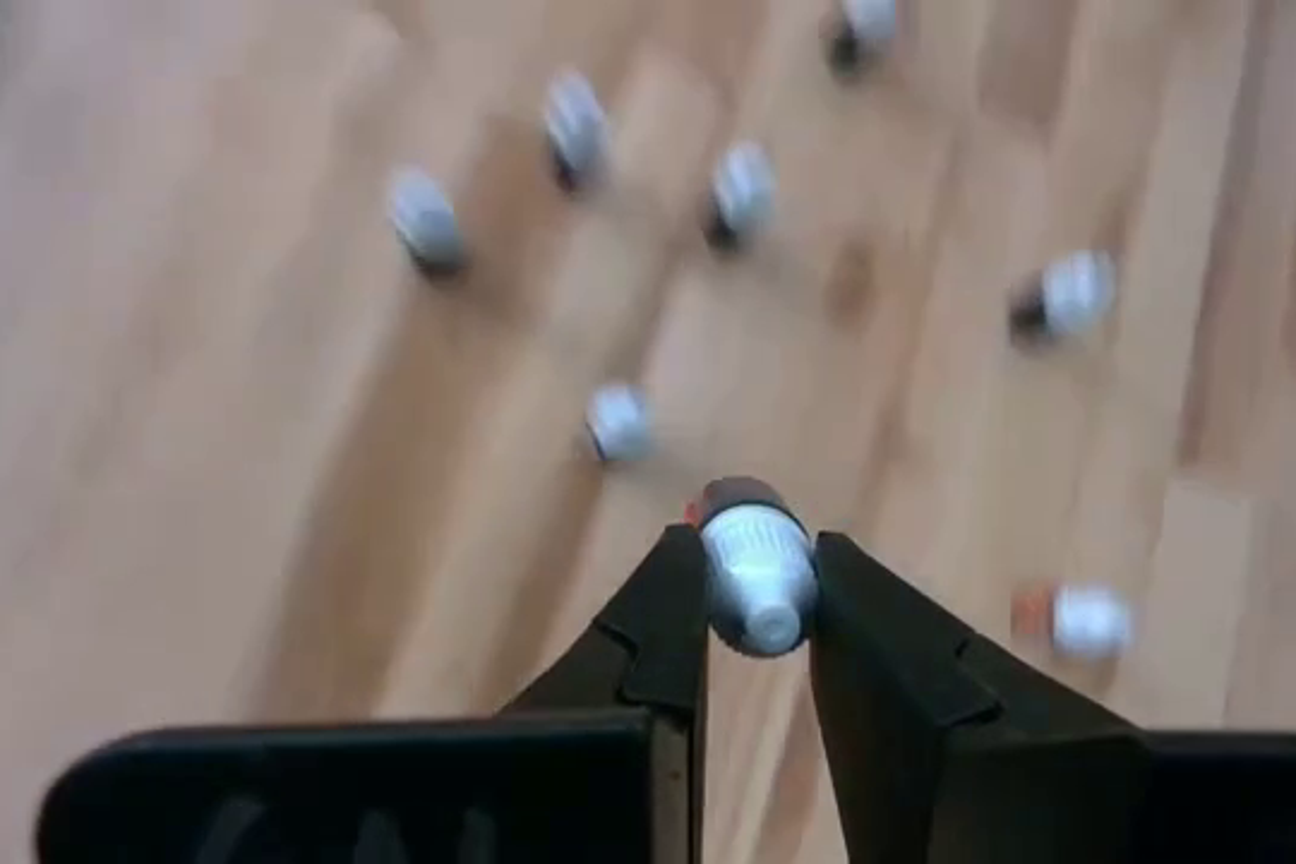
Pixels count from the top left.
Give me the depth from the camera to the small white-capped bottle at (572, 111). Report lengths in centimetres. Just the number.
25.5

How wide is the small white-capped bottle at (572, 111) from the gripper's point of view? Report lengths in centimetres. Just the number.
2.1

